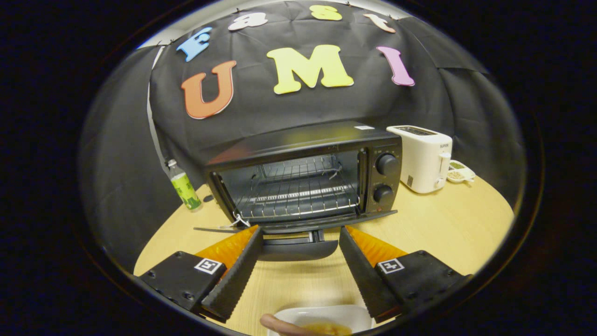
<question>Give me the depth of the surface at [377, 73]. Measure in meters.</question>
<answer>Maybe 0.498 m.</answer>
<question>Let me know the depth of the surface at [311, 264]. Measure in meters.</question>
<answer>About 0.216 m from the camera.</answer>
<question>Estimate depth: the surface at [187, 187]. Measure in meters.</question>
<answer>Maybe 0.393 m.</answer>
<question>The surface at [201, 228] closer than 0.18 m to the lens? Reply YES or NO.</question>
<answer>NO</answer>
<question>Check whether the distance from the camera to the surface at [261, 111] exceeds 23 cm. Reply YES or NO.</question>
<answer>YES</answer>
